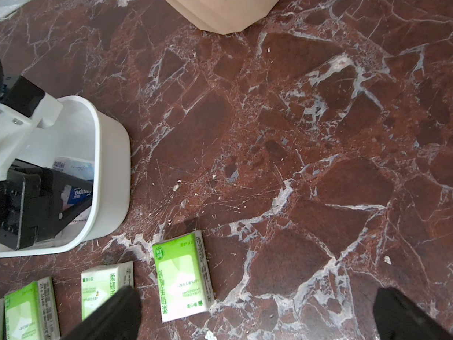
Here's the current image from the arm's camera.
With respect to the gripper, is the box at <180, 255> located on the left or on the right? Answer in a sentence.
The box at <180, 255> lies to the gripper's left.
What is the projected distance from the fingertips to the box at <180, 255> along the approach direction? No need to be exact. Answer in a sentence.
Moving straight along its axis, the tool tip reaches the level of the box at <180, 255> after 13 centimeters.
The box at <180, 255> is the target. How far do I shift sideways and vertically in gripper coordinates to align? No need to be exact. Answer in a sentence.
The alignment correction needed for the box at <180, 255> in gripper coordinates is 8 centimeters left and 12 centimeters down.
